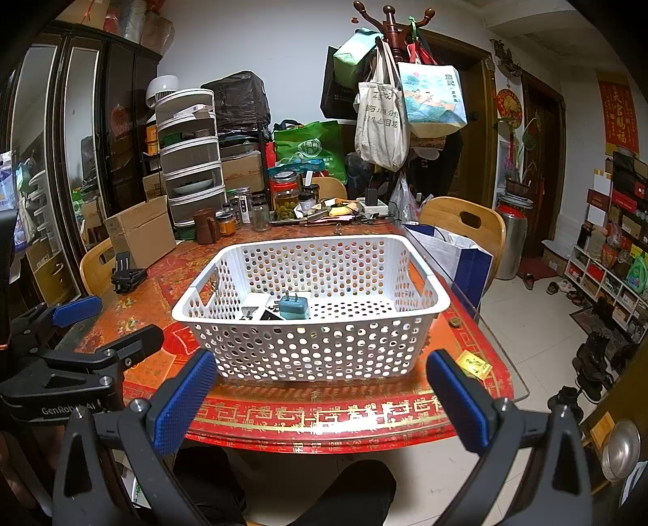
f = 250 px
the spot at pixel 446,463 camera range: 0.694 meters.
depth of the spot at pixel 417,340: 0.252 meters.
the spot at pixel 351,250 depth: 0.419 meters.
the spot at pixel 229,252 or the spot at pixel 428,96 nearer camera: The spot at pixel 229,252.
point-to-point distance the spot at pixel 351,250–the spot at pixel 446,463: 0.953 meters.
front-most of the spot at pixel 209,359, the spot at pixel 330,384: The spot at pixel 209,359.
